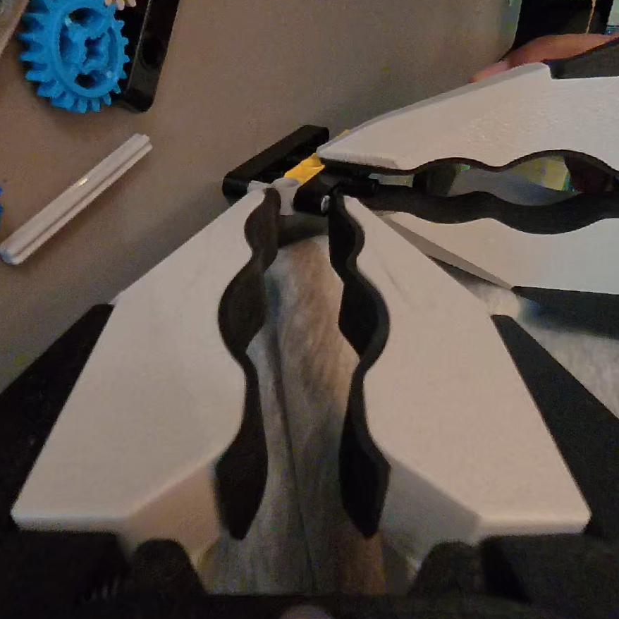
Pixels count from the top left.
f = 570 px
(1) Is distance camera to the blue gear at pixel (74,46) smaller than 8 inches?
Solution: Yes
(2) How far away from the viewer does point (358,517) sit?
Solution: 4.2 inches
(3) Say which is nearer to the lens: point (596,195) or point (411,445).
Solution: Point (411,445)
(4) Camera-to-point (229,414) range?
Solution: 3.1 inches
